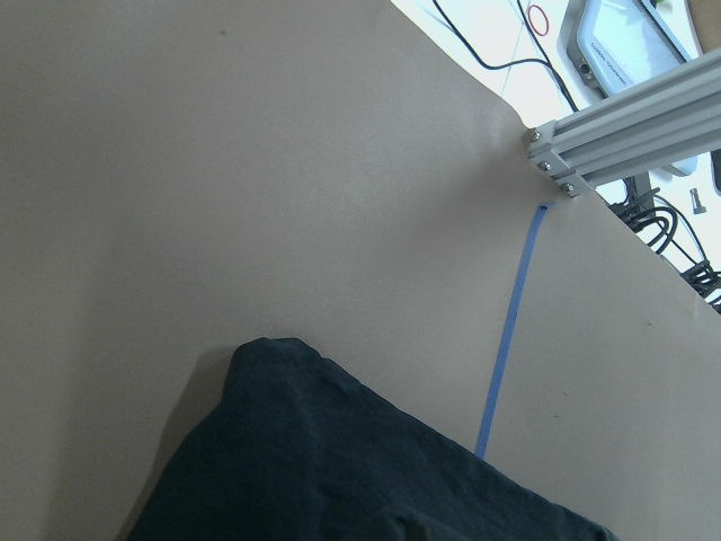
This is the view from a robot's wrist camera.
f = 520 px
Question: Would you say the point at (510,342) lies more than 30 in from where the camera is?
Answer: No

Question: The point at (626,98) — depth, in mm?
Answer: The camera is 378 mm from the point at (626,98).

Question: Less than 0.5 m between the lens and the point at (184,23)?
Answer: Yes

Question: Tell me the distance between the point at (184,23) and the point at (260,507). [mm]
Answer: About 264 mm.

